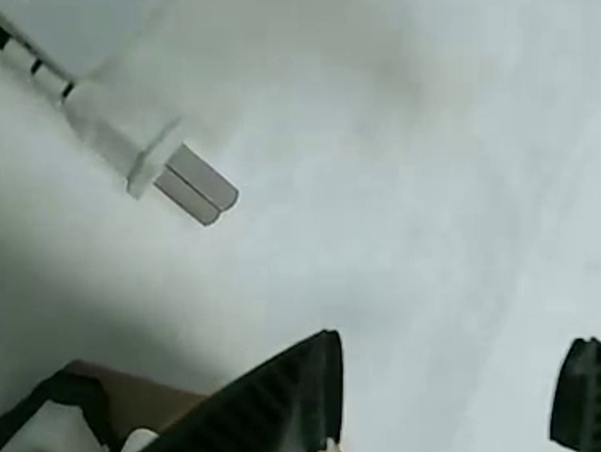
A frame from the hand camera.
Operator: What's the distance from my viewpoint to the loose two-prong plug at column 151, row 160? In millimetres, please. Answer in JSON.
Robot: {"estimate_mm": 152}
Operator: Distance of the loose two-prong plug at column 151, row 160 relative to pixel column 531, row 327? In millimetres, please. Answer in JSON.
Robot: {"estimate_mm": 98}
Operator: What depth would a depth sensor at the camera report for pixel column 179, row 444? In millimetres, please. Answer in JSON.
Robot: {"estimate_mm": 103}
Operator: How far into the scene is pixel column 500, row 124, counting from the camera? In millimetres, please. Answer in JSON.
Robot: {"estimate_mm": 158}
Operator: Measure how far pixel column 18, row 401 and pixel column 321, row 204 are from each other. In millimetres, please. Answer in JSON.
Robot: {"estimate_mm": 105}
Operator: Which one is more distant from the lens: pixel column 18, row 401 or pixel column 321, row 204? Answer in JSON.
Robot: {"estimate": "pixel column 18, row 401"}
